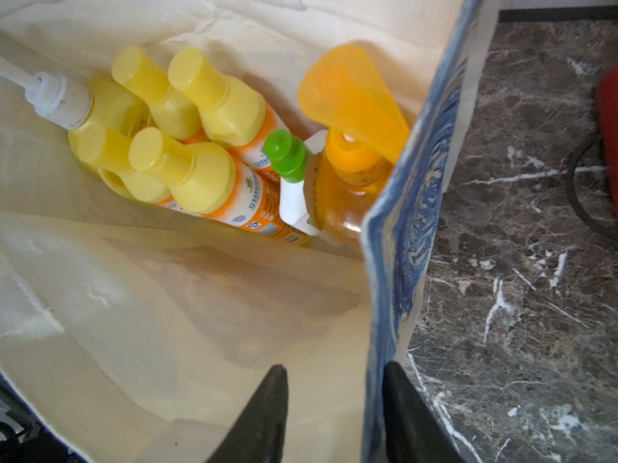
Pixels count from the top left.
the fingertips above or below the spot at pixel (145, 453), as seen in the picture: Above
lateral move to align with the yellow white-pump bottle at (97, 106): Left by 19.4 centimeters
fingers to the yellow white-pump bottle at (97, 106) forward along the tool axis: 16.5 centimeters
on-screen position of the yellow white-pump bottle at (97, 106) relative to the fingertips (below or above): Above
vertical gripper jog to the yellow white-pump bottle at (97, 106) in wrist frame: Up by 7.8 centimeters
